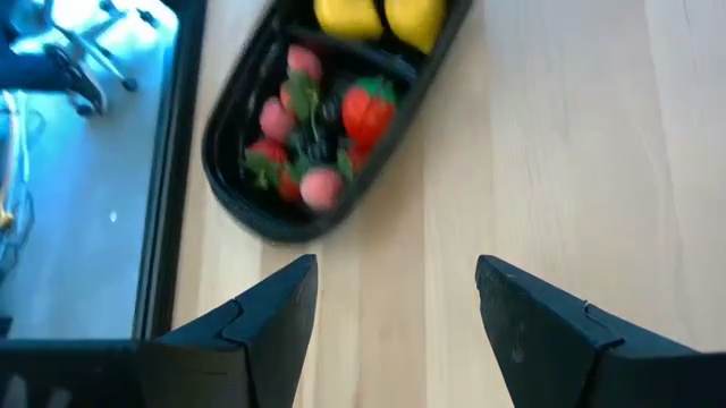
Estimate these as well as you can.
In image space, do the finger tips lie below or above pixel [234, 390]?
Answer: above
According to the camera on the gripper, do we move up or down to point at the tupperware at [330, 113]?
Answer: up
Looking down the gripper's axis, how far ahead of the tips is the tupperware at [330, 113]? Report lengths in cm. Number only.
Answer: 19.2
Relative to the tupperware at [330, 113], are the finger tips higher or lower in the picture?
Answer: lower
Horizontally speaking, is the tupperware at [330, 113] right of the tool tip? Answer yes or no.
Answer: no
